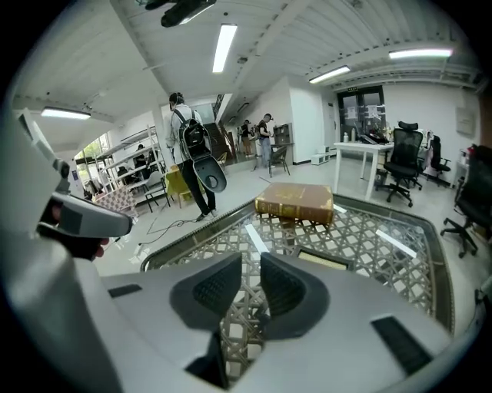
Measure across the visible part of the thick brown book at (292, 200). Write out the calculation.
True size ≈ 21.4 cm
Opposite edges: (259, 194), (333, 208)
Apparent size = √((333 − 259)² + (208 − 194)²) = 75 px
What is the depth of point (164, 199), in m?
2.635
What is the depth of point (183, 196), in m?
2.223
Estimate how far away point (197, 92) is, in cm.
257.6
